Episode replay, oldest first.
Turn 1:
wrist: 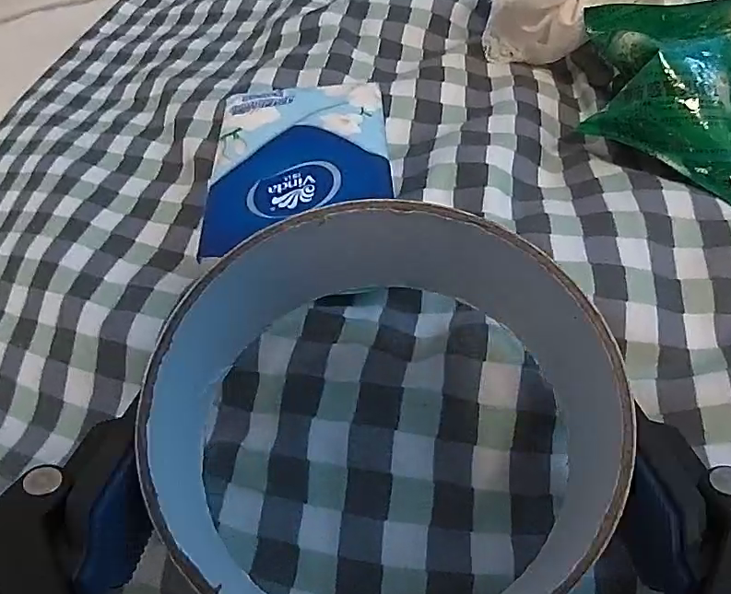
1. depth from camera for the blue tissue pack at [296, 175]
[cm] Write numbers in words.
Fifteen centimetres
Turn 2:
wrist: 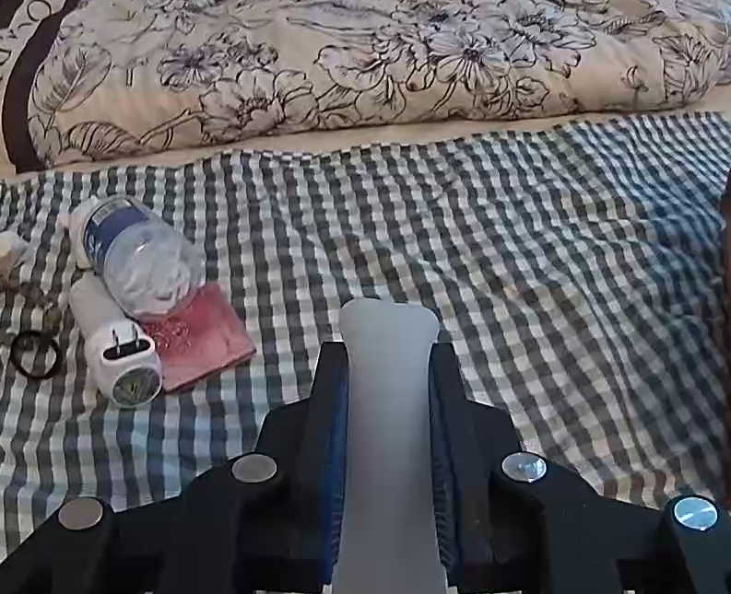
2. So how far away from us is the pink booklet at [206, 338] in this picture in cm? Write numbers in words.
Thirty-six centimetres
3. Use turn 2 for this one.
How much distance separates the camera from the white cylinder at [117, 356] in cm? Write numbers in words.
Thirty-one centimetres
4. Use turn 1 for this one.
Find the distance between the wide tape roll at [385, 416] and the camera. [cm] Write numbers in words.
Thirteen centimetres
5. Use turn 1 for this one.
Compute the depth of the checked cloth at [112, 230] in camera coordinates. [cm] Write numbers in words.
Eighteen centimetres
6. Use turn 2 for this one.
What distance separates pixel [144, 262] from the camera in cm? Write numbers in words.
Thirty-four centimetres
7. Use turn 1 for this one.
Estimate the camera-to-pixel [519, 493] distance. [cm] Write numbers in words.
Twelve centimetres
